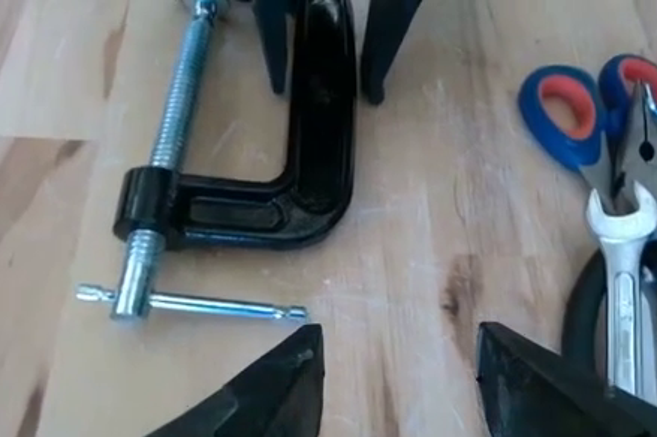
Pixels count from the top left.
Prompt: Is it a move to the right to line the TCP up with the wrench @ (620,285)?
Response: yes

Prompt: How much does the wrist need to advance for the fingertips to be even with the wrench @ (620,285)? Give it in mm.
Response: 68 mm

